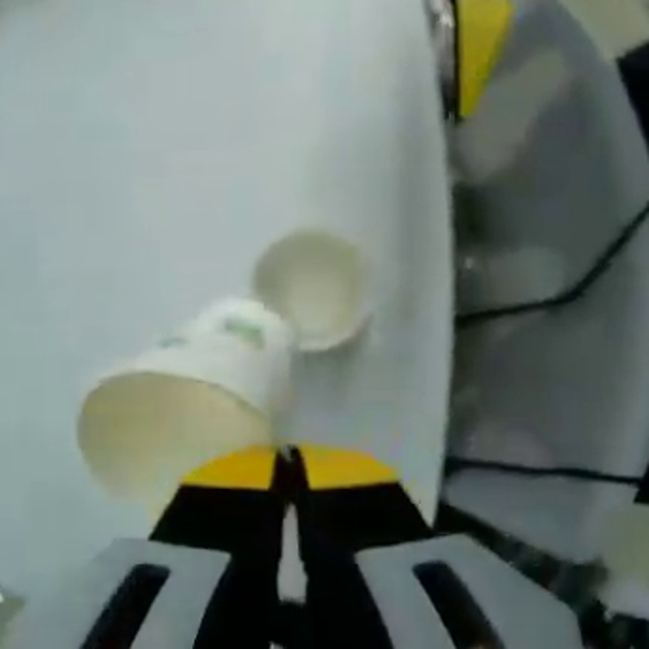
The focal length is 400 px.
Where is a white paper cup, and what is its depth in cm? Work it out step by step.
Position in the image: (310, 276)
Opposite edges: (282, 240), (356, 333)
Size in the image = √((356 − 282)² + (333 − 240)²) = 119 px
Actual size ≈ 7.2 cm
Depth = focal length × actual size ÷ size in the image = 400 × 7.2 ÷ 119 = 24.2 cm
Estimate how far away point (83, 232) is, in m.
0.381
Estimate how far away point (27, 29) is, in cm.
44.7
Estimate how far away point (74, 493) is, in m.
0.347
